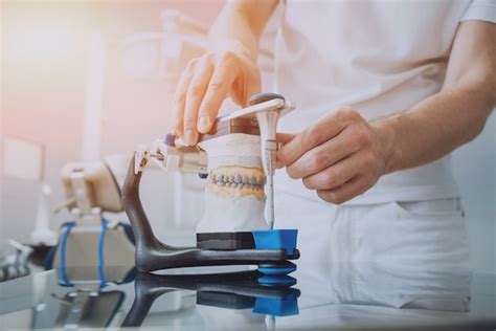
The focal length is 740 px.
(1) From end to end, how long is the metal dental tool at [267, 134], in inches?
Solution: 4.7
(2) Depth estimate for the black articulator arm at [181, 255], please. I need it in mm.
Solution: 695
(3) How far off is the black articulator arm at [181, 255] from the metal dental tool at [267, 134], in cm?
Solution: 14.1
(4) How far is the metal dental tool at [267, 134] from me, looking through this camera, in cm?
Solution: 66.6
